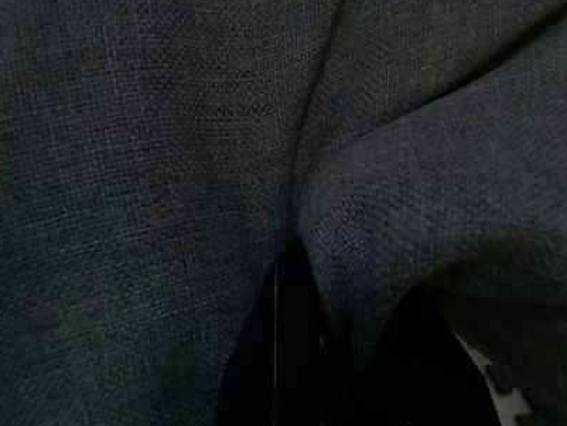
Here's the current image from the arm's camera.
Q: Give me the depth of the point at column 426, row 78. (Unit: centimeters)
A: approx. 9 cm
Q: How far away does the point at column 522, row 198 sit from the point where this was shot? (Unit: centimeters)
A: approx. 7 cm
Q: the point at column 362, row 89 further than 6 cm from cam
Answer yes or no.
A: yes
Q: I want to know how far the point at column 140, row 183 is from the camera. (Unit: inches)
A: approx. 3 in
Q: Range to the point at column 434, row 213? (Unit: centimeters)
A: approx. 7 cm
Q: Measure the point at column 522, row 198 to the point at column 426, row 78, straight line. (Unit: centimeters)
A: approx. 3 cm
